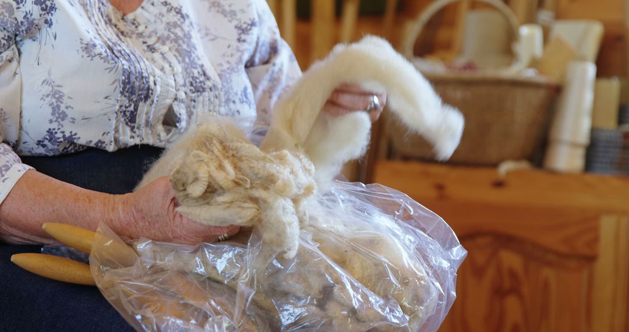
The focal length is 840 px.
Need to know how much deeper the wicker basket at pixel column 486, row 118 is than the curly wool lock at pixel column 243, row 186. (Unit: m)
approx. 1.17 meters
What distance separates the curly wool lock at pixel column 243, row 186 from pixel column 616, row 119 in m?
approx. 1.49 meters
What's the depth to pixel column 616, row 119 in m?
approx. 2.13 meters
distance from the wicker basket at pixel column 486, row 118 to pixel column 69, row 85 in m?
approx. 1.22 meters
What distance separates pixel column 232, row 83 from the camera in m?
approx. 1.31 meters
Give the depth of pixel column 69, row 85 relative to the camera. (Unit: m)
approx. 1.12 meters
What's the distance to pixel column 619, row 222 from the camera position in m?
approx. 1.99 meters
If you stretched a string from pixel column 232, row 83 straight to pixel column 619, row 222, how long would it be in m?
approx. 1.13 meters
